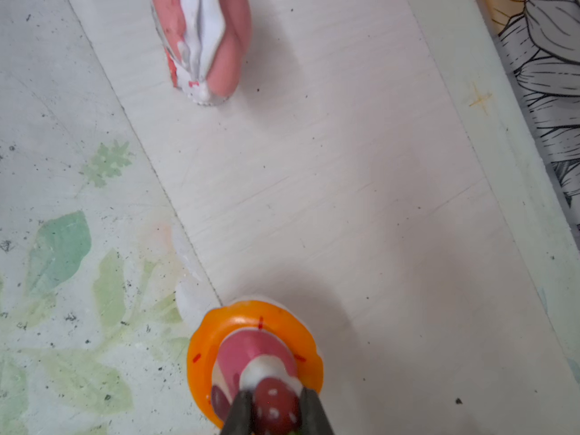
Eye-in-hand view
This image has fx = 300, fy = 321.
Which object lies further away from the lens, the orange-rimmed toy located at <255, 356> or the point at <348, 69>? point at <348, 69>
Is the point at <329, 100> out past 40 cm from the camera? no
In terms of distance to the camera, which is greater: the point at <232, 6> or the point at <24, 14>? point at <24, 14>
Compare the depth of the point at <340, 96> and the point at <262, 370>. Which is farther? point at <340, 96>
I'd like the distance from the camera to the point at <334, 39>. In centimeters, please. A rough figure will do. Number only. 19
